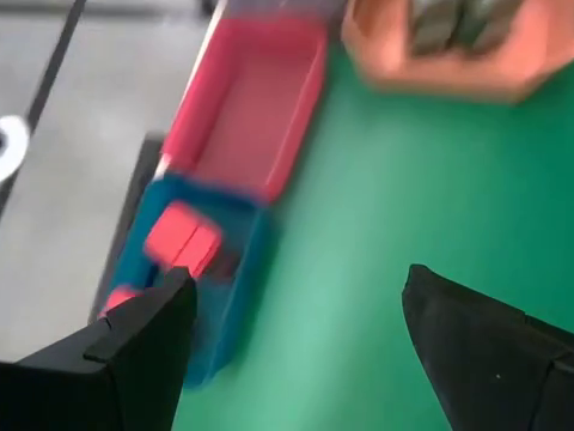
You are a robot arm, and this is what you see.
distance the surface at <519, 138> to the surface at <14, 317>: 182.0 centimetres
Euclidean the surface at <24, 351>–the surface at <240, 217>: 152.9 centimetres
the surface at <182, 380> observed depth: 8.9 centimetres
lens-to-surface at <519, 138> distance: 40.1 centimetres
